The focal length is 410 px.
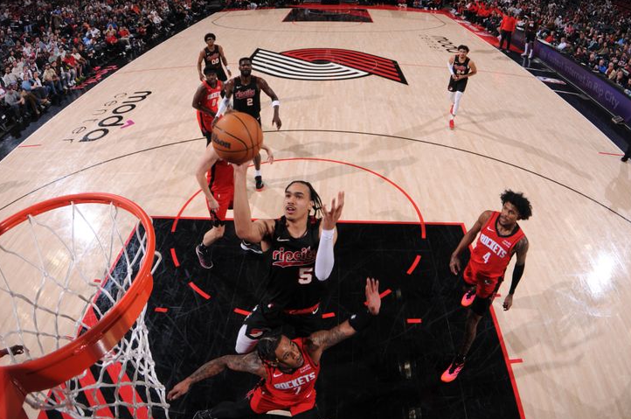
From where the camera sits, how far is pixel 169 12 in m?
18.9

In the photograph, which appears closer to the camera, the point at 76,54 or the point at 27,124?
the point at 27,124

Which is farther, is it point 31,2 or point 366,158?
point 31,2

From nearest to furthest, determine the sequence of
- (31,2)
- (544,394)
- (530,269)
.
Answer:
(544,394), (530,269), (31,2)

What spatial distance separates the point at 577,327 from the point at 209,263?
13.6 ft

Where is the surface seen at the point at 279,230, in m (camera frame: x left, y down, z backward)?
(0.28, 0.16, -3.16)

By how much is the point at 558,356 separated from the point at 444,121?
5995mm

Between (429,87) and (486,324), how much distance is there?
812cm

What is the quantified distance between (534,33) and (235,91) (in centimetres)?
1206

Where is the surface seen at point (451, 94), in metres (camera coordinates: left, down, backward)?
(-3.03, -2.57, -9.25)

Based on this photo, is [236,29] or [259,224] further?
[236,29]

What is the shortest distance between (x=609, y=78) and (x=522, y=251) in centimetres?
991

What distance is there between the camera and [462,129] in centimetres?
865

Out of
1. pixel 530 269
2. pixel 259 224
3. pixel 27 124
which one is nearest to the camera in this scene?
pixel 259 224

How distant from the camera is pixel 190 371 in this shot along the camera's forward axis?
3927mm

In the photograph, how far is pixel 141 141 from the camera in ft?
26.7

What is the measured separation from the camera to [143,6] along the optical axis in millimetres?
18653

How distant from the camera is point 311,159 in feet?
24.4

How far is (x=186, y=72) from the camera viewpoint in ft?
39.8

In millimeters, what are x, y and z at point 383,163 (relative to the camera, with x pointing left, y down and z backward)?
(-1205, -821, -7365)

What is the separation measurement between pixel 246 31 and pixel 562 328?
53.3 ft

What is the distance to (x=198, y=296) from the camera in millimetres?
4689

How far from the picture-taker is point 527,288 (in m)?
4.85
